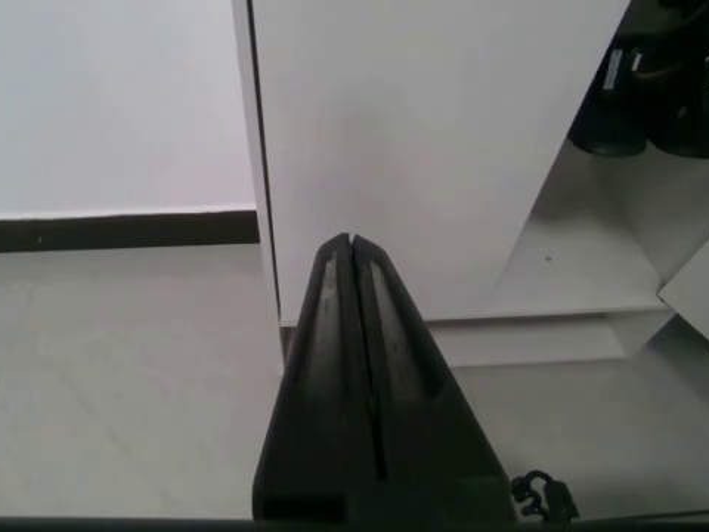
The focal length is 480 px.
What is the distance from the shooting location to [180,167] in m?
0.58

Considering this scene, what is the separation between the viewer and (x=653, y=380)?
2.028 feet

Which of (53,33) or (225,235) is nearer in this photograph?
(53,33)

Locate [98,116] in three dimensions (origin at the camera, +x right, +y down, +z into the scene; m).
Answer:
(-0.292, -0.171, 0.519)

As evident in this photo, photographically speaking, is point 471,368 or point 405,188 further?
point 471,368

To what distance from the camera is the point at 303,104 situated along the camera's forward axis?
29.0 centimetres

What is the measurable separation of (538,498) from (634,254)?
0.28m

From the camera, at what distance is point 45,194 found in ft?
1.91

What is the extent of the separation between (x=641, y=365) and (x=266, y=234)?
524mm

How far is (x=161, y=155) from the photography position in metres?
0.56

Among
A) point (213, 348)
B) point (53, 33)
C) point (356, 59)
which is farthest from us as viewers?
point (213, 348)

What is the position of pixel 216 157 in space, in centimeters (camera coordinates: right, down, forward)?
(-17.1, -13.4, 57.7)

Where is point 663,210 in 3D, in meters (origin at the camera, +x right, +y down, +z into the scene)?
(0.316, -0.057, 0.521)

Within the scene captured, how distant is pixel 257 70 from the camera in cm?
27.0

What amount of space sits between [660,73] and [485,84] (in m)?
0.15

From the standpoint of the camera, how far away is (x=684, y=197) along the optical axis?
0.49m

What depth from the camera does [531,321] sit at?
2.081 ft

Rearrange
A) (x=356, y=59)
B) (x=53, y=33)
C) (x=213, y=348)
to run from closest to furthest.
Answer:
(x=356, y=59) → (x=53, y=33) → (x=213, y=348)

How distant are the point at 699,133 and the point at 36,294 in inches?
28.50

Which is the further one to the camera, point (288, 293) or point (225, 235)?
point (225, 235)

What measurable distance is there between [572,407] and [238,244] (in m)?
0.48

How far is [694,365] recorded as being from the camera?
2.089ft

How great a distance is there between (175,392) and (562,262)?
0.46m
